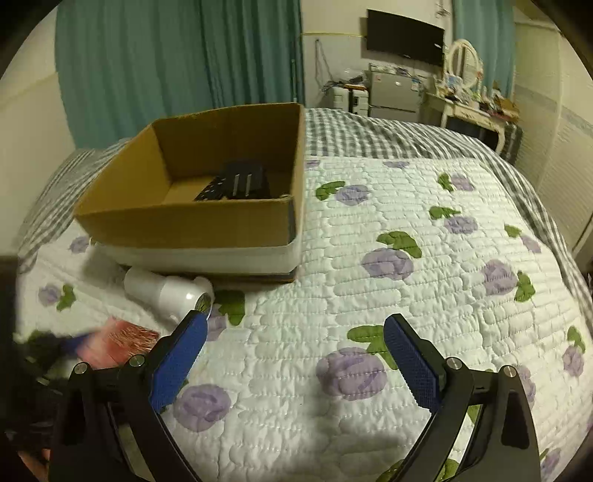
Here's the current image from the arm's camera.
The surface at <398, 151> and the surface at <194, 290>: which of them is farther from the lens?
the surface at <398, 151>
How far back from the lens is the surface at <170, 278>? In m, please. Roughly is fine.
0.19 meters
Along the viewing direction, how far away is the surface at <434, 120>? In m, please. Roughly is fine.
1.50 meters
how much behind the surface at <199, 184> is the surface at <190, 73>
In m, please. Roughly is fine.
1.06 meters
depth of the surface at <170, 152>
In m, please. Roughly is fine.
0.29 meters
